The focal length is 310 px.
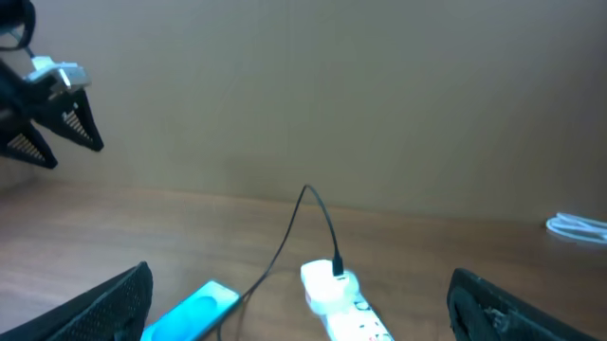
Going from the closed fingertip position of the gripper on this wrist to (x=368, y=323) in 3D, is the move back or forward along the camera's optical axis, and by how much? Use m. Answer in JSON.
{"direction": "forward", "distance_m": 0.289}

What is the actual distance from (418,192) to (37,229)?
82.6 centimetres

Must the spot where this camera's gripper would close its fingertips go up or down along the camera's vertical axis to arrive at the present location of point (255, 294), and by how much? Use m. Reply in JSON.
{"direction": "down", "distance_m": 0.155}

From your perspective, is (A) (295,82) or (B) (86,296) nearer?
(B) (86,296)

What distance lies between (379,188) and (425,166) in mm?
106

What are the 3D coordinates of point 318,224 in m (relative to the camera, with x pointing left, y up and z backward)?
(-0.037, -0.116, -0.645)

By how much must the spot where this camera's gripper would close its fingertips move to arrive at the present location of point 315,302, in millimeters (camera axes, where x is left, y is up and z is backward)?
(-19, -137, -301)

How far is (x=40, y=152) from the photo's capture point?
16.78 inches

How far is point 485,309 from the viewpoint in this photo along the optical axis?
3.00 inches

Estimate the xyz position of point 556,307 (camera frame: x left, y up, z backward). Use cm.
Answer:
(-35.9, -19.4, -42.8)

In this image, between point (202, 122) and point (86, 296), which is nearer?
point (86, 296)

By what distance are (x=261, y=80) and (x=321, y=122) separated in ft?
0.506

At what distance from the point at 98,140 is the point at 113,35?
1.424 ft

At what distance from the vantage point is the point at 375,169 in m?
0.662

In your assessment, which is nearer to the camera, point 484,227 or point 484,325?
point 484,325

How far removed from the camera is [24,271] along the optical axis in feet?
1.745

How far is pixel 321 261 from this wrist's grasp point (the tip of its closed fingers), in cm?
41.5

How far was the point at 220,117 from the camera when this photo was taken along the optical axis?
0.711m

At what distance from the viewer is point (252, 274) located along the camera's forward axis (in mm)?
509

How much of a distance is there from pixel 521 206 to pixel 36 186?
1241 millimetres

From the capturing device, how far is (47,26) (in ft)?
2.420

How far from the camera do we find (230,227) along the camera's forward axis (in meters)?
0.643

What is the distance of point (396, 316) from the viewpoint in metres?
0.421

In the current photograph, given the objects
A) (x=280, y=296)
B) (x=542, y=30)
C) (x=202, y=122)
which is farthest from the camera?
(x=202, y=122)

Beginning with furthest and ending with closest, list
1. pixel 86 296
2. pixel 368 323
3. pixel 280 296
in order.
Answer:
pixel 280 296
pixel 368 323
pixel 86 296

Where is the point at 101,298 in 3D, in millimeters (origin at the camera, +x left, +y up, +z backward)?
(46, -30, -71)

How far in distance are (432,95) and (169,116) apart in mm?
590
